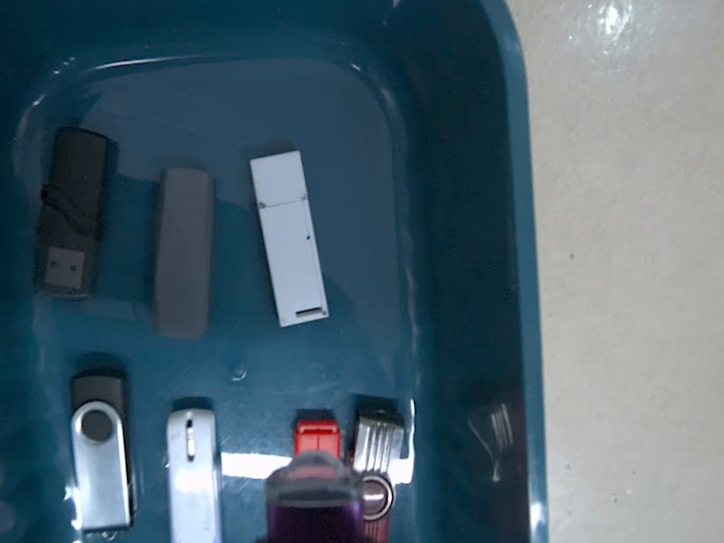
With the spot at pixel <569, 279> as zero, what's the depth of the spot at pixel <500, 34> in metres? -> -0.079
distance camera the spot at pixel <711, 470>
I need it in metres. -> 0.222
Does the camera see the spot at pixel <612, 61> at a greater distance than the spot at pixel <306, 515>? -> yes
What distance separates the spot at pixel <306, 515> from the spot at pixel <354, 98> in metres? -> 0.139
